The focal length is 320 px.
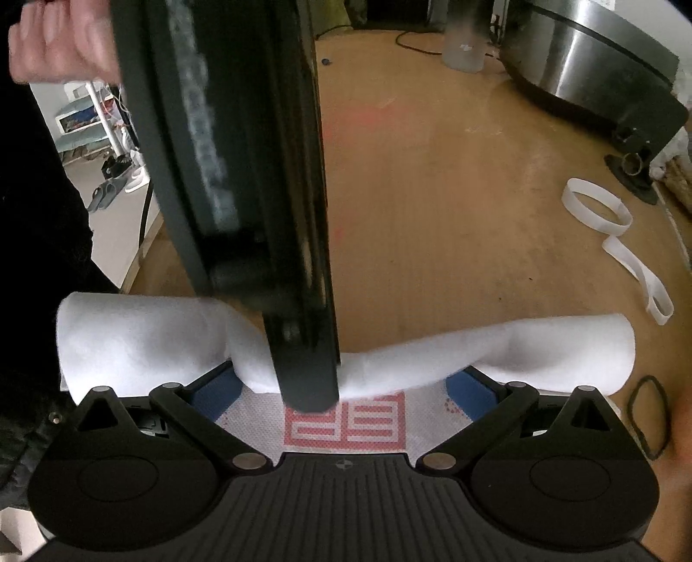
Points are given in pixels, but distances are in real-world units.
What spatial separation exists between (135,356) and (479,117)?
0.34 metres

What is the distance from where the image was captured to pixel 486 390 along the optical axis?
0.10 metres

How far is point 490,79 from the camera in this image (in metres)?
0.33

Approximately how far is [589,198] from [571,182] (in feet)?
0.08

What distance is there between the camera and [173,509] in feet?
0.13

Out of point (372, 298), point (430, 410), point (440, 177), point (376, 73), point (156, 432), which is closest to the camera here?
point (156, 432)

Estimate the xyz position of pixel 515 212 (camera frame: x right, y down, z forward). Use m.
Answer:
(0.114, -0.058, 0.187)

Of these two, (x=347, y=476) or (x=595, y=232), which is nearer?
(x=347, y=476)

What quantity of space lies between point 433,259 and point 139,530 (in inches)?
6.71

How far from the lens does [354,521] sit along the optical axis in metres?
0.04

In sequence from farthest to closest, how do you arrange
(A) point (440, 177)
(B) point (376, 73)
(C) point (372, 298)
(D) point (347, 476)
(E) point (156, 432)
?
(B) point (376, 73), (A) point (440, 177), (C) point (372, 298), (E) point (156, 432), (D) point (347, 476)

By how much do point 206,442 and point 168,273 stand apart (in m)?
0.14

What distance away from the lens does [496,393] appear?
0.295ft

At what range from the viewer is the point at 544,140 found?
24.3 cm

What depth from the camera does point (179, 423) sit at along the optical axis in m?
0.07

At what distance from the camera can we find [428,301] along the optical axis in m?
0.16

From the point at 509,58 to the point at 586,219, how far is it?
29.1 centimetres

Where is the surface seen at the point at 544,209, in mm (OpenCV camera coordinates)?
(142, -65, 188)

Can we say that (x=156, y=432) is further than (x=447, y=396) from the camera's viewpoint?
No

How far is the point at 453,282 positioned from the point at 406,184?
0.273ft

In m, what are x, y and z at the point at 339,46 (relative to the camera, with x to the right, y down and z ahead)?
(-0.009, -0.442, 0.429)

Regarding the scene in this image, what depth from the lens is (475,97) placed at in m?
0.30

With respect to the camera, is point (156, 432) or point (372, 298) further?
point (372, 298)
